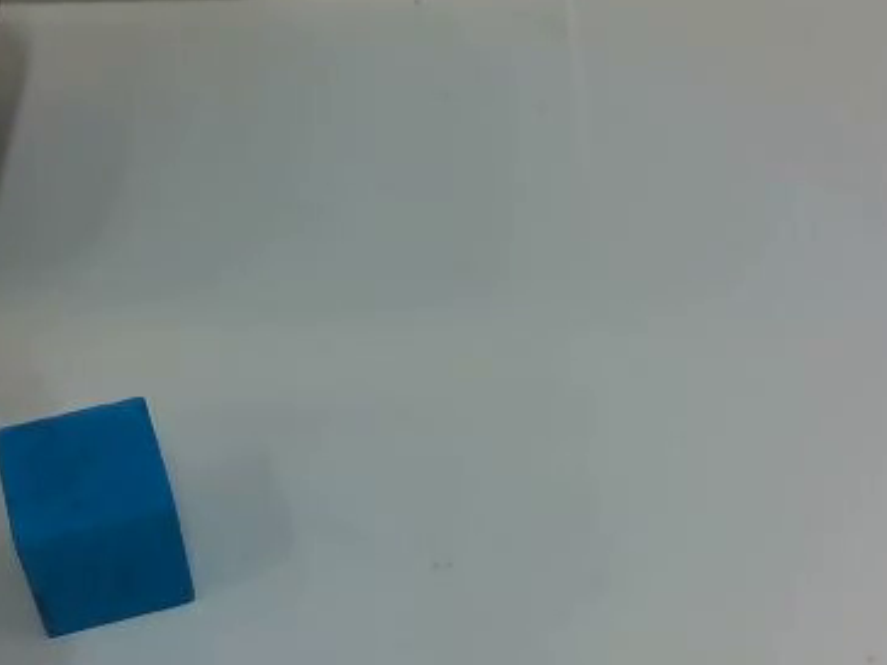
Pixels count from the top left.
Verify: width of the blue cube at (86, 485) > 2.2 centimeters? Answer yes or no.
Yes

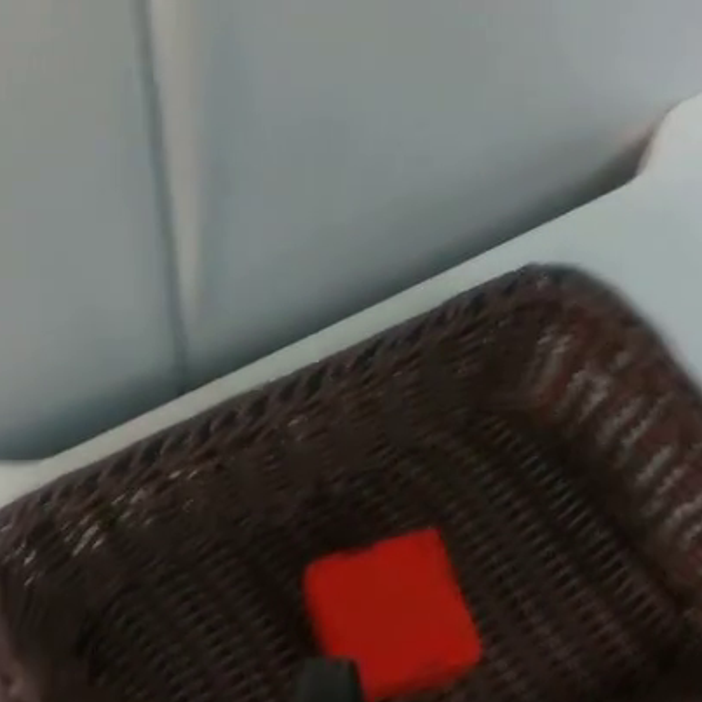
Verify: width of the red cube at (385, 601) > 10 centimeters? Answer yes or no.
No

